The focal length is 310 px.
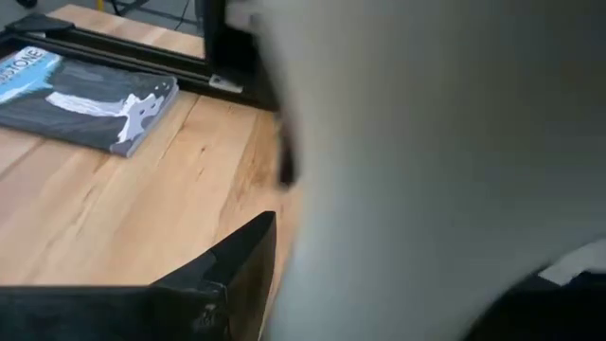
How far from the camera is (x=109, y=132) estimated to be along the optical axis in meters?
0.355

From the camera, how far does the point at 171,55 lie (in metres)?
0.471

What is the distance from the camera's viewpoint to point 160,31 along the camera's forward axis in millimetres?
538

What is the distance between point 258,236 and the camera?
0.081 metres

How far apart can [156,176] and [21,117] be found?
169 mm

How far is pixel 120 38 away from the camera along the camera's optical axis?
474 mm

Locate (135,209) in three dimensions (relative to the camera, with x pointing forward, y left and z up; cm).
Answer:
(30.5, 16.9, -3.7)

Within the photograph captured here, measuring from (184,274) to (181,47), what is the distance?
53.5 centimetres

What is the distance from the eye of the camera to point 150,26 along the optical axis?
1.776 ft

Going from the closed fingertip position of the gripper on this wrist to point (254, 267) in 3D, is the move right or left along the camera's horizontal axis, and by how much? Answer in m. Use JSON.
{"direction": "left", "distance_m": 0.023}

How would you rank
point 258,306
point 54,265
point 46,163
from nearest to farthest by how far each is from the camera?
point 258,306 < point 54,265 < point 46,163

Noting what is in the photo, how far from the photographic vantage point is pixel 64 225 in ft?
0.912

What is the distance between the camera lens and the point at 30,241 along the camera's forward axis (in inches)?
10.34

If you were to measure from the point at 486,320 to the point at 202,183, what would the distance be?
1.066 feet

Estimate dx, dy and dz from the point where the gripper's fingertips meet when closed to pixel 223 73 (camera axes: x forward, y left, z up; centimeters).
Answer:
(3.5, 4.9, 6.6)

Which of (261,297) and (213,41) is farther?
(213,41)

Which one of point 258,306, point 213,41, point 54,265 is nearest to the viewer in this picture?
point 258,306

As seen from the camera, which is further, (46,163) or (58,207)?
(46,163)

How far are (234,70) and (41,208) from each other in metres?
0.269

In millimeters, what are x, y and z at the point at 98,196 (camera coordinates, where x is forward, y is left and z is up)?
(305, 207, -24)

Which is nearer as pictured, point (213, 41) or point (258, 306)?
point (258, 306)

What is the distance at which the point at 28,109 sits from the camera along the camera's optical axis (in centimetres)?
35.2

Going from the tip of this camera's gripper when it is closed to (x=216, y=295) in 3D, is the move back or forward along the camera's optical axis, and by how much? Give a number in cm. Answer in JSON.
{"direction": "back", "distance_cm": 5.7}

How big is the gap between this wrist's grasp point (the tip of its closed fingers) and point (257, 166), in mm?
282

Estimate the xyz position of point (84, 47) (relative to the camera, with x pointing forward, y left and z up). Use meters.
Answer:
(0.442, 0.322, 0.182)

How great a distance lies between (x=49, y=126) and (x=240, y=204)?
23.4cm

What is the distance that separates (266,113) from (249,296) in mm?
404
